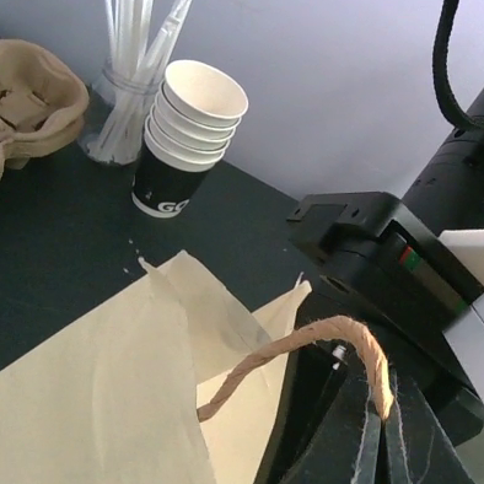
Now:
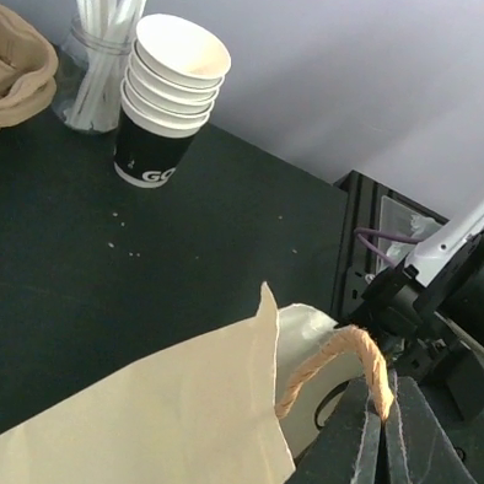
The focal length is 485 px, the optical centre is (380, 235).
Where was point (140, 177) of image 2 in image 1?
[156, 207]
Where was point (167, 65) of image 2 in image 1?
[191, 105]
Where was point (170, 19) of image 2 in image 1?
[196, 64]
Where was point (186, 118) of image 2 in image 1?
[203, 154]
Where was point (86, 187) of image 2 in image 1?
[104, 215]
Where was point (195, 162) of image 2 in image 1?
[207, 195]
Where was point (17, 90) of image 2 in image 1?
[50, 124]
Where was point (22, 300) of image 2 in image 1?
[41, 319]
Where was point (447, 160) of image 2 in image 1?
hidden
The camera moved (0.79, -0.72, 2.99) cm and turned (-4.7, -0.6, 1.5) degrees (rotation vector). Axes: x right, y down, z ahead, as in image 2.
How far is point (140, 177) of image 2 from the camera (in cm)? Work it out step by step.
In image 1: (156, 207)
Lens distortion: small
Corrected for the turn = (156, 207) rotated by (4.7, 0.6, -1.5) degrees = (159, 173)
Disparity in x = 159 - 140 = 19 px
Pixels from centre = 159 - 380 = -221 px
Depth = (focal length * move right - pixels from centre * move ahead) / disparity = (485 * 0.79 - (-221) * 2.99) / 19 = (383.15 - (-660.79)) / 19 = 1043.94 / 19 = 54.9 cm
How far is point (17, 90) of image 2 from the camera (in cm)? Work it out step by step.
In image 1: (50, 124)
Lens distortion: too large to triangulate
Estimated depth ~ 44.8 cm
